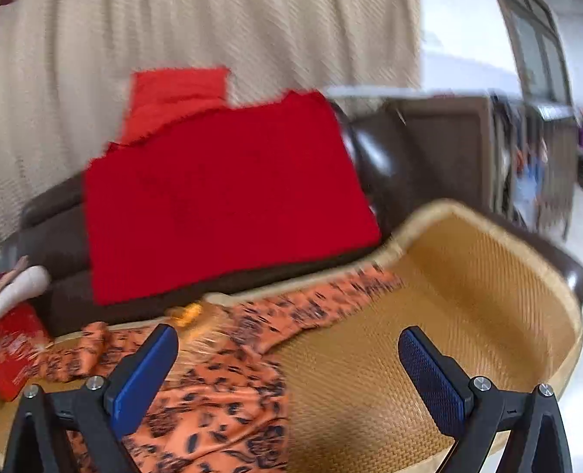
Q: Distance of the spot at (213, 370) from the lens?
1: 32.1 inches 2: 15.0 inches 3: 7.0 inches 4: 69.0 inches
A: 2: 15.0 inches
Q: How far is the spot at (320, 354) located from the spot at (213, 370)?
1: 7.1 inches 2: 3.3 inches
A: 1: 7.1 inches
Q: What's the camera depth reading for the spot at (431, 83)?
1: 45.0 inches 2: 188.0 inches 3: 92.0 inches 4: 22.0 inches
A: 1: 45.0 inches
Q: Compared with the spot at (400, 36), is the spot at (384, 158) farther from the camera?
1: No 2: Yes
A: 1: No
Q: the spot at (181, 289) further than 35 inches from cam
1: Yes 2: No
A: 2: No
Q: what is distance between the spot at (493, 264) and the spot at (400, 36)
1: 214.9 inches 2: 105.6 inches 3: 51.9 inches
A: 3: 51.9 inches
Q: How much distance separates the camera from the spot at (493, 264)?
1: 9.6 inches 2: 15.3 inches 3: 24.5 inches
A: 2: 15.3 inches
